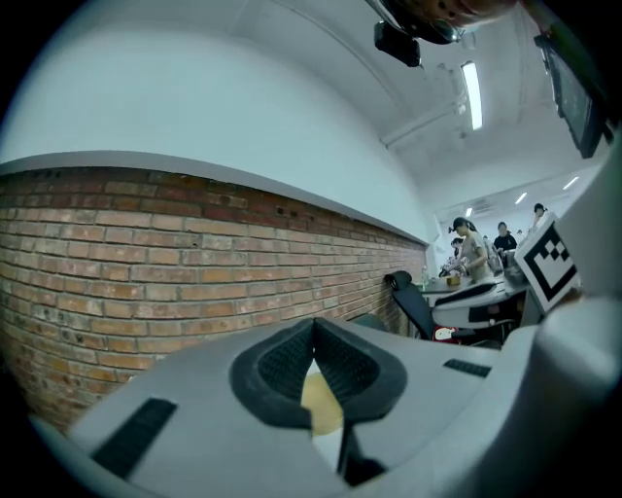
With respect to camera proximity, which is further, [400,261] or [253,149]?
[400,261]

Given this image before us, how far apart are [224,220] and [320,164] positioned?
530 mm

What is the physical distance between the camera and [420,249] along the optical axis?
228.8 cm

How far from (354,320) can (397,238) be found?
3.885 ft

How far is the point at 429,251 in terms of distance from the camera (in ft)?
8.344

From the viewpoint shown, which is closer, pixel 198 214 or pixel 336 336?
pixel 336 336

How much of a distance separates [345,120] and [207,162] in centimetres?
131.3

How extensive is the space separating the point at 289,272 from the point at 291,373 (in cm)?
56.5

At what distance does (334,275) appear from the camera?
0.805 m

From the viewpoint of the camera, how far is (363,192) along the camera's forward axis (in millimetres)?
937

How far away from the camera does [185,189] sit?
0.419 meters

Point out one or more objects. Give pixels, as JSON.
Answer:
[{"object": "container", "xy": [320, 399]}]

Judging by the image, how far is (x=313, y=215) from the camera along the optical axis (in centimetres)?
78.8

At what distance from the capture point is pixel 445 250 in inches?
130.82

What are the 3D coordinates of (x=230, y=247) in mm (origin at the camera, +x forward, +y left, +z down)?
(503, 299, -4)

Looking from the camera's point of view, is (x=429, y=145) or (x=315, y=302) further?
(x=429, y=145)

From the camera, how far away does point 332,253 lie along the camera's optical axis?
0.829 meters

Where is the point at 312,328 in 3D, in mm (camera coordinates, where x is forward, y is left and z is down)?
(101, -1, 59)
